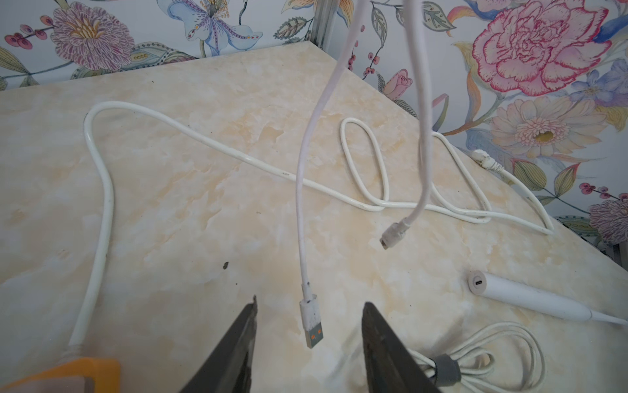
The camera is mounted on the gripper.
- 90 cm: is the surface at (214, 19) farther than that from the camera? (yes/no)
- no
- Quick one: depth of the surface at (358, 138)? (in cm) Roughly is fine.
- 37 cm
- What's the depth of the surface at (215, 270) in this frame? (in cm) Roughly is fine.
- 20 cm
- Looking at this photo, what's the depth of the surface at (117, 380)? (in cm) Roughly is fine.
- 15 cm
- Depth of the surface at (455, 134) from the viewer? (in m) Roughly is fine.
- 0.49 m
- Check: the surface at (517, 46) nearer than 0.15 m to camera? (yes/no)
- no
